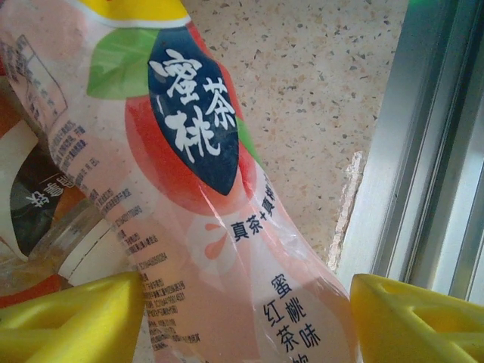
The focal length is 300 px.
required lateral move for the peach tea bottle @ (x=189, y=151): left
measured depth of the peach tea bottle @ (x=189, y=151): 7cm
vertical error from the gripper's centerline to the peach tea bottle @ (x=189, y=151), wrist view: up by 5cm
